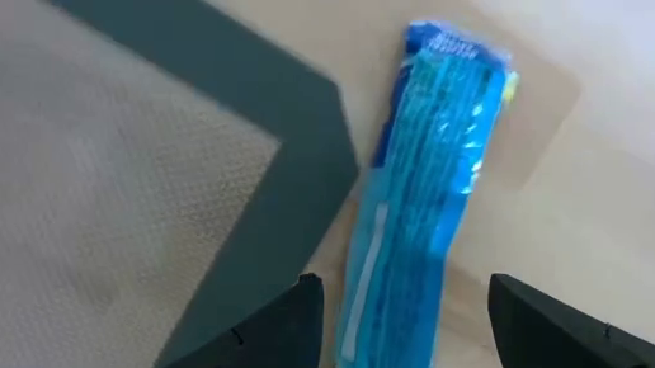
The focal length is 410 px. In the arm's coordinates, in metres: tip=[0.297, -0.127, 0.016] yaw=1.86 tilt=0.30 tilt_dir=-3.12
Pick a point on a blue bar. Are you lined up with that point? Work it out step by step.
Blue bar: at (420, 229)
Going straight down, the gripper lands at: (417, 295)
Error right in the image ≈ 0.000 m
Error up in the image ≈ 0.018 m
Image right, in the arm's axes = (cos(yaw), sin(yaw)) = (cos(1.86), sin(1.86)) = (-0.285, 0.958)
Image up, in the arm's axes = (-sin(yaw), cos(yaw)) = (-0.958, -0.285)
Move = error right × image right + error up × image up = 0.000 × (-0.285, 0.958) + 0.018 × (-0.958, -0.285) = (-0.017, -0.005) m
Target = tip + move = (0.297, -0.127) + (-0.017, -0.005) = (0.280, -0.132) m
Distance to move = √((-0.017)² + (-0.005)²) = 0.018 m
Lined up (within 0.02 m)? 0.018 < 0.02, so yes
